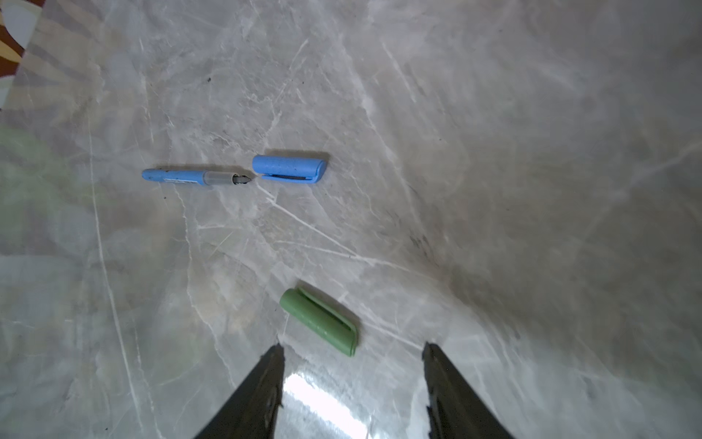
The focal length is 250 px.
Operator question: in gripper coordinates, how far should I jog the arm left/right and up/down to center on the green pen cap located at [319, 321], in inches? The alignment correction needed for the green pen cap located at [319, 321] in the end effector's frame is 0.8 in left and 1.5 in down.
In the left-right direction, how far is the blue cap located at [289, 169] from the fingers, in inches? For the blue cap located at [289, 169]: 1.8 in left.
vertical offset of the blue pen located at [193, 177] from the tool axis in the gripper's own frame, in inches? The up/down offset of the blue pen located at [193, 177] from the tool axis, in gripper coordinates, is 0.9 in up.
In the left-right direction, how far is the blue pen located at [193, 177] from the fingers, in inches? For the blue pen located at [193, 177]: 5.3 in left.
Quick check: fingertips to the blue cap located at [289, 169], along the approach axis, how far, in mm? Looks like 112 mm.
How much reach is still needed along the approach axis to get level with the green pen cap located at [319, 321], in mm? Estimated 52 mm.
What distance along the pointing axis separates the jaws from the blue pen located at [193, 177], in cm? Estimated 13.7 cm.
